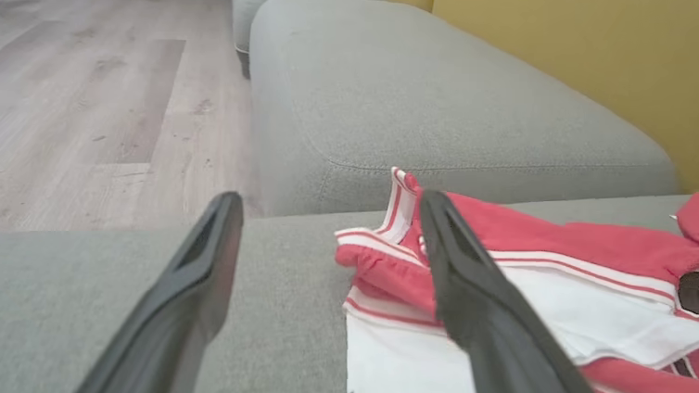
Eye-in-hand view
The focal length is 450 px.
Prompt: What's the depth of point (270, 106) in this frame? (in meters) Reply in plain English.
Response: Roughly 0.79 m.

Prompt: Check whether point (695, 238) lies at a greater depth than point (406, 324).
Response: Yes.

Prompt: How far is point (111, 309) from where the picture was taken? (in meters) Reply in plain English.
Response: Close to 0.25 m.

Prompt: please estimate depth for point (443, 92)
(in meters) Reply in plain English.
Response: Looks like 0.67 m.

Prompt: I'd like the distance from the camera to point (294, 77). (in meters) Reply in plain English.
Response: Approximately 0.74 m.

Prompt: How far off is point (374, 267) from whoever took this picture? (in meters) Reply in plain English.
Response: Maybe 0.26 m.

